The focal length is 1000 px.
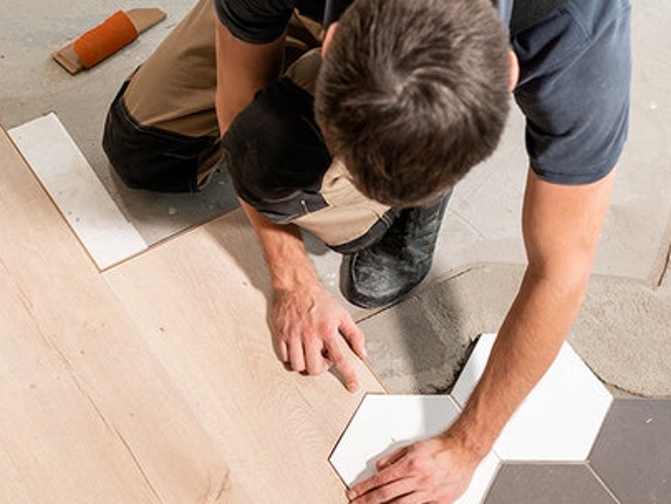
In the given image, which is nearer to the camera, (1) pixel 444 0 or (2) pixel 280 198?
(1) pixel 444 0

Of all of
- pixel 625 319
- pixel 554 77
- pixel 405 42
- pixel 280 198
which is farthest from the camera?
pixel 625 319

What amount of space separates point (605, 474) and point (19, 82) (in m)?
1.16

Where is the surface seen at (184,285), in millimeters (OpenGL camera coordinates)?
(-237, -53, -1559)

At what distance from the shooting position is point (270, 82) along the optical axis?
4.32 feet

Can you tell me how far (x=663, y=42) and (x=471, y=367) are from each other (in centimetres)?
79

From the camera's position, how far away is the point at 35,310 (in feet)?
4.91

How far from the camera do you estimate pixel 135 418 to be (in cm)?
143

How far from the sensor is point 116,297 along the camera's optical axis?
1.53m

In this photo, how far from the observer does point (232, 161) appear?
134cm

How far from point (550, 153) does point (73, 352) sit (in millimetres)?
760

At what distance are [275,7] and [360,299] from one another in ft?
1.82

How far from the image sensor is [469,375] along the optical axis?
153cm

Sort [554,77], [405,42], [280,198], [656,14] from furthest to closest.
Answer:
[656,14]
[280,198]
[554,77]
[405,42]

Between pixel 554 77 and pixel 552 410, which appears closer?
pixel 554 77

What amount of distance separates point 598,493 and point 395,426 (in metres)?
0.30

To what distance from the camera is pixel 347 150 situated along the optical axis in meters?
0.83

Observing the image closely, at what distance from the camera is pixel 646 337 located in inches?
63.3

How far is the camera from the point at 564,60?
104 cm

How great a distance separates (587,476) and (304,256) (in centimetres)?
51

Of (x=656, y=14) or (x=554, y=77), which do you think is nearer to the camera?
(x=554, y=77)

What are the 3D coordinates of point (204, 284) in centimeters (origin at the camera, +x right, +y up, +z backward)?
(-21, -5, -157)

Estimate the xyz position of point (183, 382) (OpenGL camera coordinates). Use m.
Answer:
(-0.23, -0.19, -1.47)
